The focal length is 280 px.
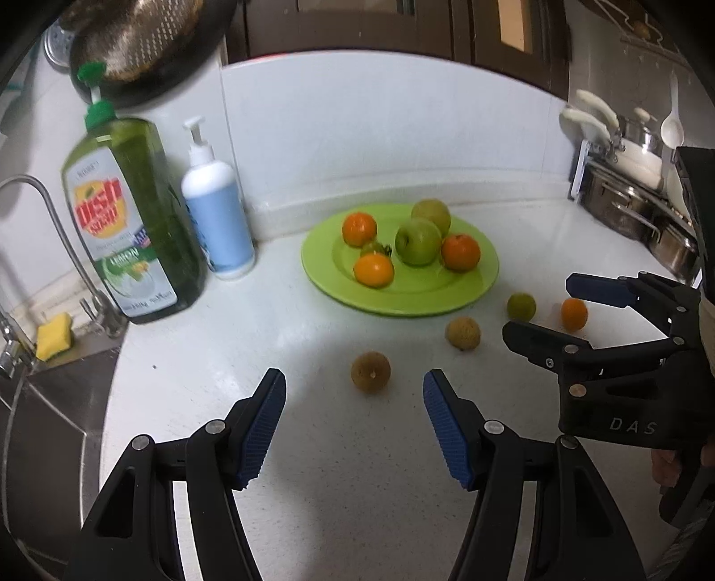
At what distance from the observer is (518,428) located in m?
0.155

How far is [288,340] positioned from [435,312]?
12.7 cm

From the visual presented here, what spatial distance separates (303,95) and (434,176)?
23.4cm

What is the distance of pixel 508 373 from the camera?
190 mm

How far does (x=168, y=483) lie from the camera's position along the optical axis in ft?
0.185

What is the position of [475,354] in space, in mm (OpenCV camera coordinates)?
(100, 42, 207)

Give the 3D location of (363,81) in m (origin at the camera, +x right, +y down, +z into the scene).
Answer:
(0.013, -0.286, 0.268)

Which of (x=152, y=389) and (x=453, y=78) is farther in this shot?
(x=453, y=78)

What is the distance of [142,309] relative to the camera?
233 millimetres

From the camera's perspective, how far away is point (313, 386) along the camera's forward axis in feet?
0.642

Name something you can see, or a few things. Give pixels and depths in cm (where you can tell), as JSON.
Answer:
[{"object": "yellow sponge", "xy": [54, 335]}, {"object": "brown fruit", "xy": [370, 372], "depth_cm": 17.7}, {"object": "white pump bottle", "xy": [219, 210], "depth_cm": 24.0}, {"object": "green dish-soap bottle", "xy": [130, 214], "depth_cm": 17.4}, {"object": "green plate", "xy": [483, 277], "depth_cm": 25.4}, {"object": "small green fruit", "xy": [521, 306], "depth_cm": 21.6}]

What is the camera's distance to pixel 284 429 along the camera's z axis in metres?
0.170

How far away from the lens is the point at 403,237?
0.890 feet

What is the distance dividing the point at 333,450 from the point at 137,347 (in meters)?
0.235

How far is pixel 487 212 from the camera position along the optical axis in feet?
1.346

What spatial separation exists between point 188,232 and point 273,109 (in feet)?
0.588

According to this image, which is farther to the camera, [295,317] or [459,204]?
[459,204]

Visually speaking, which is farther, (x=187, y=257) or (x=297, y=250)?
(x=297, y=250)
